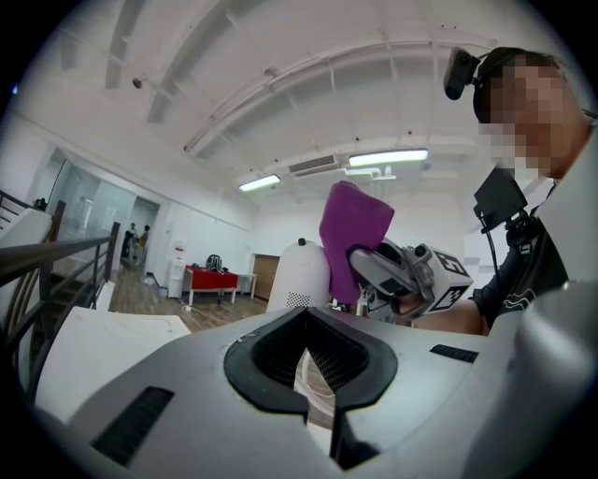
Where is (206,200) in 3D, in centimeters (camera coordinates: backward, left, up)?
(-353.3, 281.2, 109.8)

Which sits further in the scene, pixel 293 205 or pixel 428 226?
pixel 293 205

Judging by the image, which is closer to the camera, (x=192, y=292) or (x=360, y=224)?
(x=360, y=224)

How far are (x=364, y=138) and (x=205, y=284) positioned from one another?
4472 millimetres

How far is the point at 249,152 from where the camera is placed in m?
2.970

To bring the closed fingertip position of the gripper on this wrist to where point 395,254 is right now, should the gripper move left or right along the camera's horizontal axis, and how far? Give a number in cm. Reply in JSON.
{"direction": "right", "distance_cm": 12.3}

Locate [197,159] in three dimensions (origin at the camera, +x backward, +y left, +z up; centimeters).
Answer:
(-314.2, 303.7, 225.1)

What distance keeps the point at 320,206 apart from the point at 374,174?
2027 millimetres

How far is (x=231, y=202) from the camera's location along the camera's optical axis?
4.238m

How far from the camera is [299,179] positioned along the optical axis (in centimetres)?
272.1

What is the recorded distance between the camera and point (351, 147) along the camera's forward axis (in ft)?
7.846

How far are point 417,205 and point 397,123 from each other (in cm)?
200.6

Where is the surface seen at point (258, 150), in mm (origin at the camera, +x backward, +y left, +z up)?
(-2903, 1082, 2069)

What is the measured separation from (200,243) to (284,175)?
2.922 m

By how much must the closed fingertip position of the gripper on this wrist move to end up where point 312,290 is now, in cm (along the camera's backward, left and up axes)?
(-4.3, -0.1, -0.4)

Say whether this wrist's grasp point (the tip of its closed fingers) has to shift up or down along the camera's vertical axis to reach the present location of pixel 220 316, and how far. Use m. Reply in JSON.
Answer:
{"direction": "down", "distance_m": 1.518}

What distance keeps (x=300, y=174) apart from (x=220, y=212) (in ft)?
9.335

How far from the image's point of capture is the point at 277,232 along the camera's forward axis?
456.9cm

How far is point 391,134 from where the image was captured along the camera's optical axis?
6.383 feet

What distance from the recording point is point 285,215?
4601 mm

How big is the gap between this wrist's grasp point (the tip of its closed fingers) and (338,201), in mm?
108

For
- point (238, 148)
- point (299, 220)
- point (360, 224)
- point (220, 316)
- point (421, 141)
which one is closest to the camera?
point (360, 224)

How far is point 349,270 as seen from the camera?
0.171m

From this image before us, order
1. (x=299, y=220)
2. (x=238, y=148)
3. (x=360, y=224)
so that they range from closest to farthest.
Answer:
(x=360, y=224), (x=238, y=148), (x=299, y=220)

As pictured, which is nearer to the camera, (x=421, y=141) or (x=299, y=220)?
(x=421, y=141)

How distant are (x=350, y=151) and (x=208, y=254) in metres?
4.346

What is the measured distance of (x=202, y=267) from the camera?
3.244 metres
